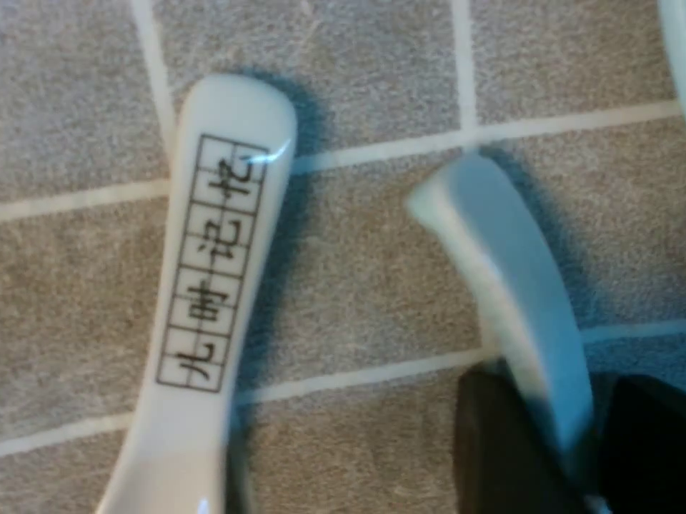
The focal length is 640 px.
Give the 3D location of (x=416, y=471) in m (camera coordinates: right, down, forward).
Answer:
(0.014, 0.040, 0.122)

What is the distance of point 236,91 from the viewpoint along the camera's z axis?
93mm

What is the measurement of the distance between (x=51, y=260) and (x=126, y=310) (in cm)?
1.4

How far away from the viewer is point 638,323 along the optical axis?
0.390 ft

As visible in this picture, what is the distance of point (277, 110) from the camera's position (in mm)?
94

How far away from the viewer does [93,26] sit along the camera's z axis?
92 millimetres

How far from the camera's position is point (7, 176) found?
0.313 ft

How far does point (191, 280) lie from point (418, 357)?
4.3 centimetres

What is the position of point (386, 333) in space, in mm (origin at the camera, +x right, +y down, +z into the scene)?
(8, 13, 113)

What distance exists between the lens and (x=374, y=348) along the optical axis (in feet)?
0.371

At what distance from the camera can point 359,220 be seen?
0.106 metres

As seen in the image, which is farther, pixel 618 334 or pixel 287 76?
pixel 618 334

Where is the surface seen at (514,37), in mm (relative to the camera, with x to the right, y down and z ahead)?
(26, -34, 102)

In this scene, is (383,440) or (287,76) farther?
(383,440)

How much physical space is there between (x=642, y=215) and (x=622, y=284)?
0.041 feet

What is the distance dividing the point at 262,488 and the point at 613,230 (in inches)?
3.02

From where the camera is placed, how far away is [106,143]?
96mm

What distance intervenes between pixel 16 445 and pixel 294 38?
82 mm

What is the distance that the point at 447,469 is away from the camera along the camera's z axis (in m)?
0.107

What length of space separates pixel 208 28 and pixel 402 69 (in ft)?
0.098
